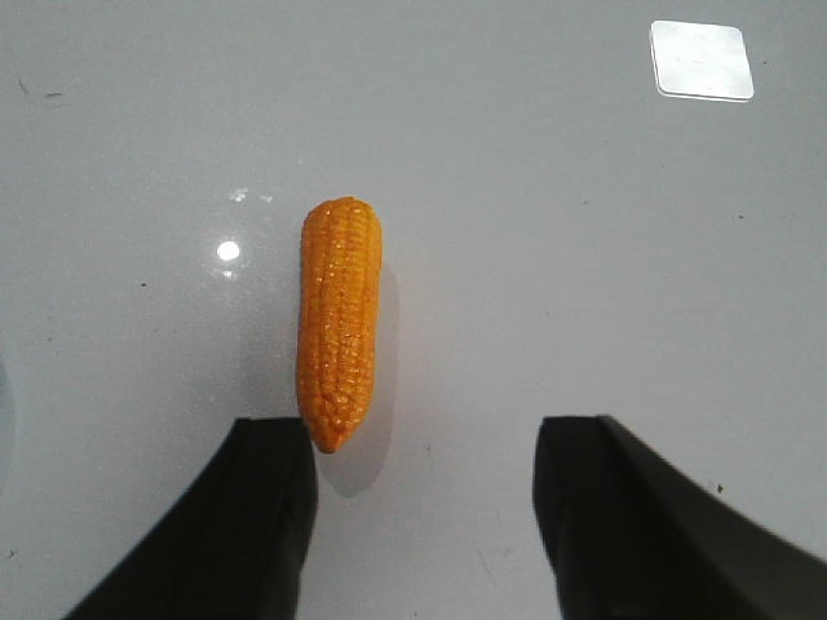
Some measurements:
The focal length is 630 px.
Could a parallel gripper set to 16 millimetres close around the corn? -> no
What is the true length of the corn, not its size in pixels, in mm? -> 134 millimetres
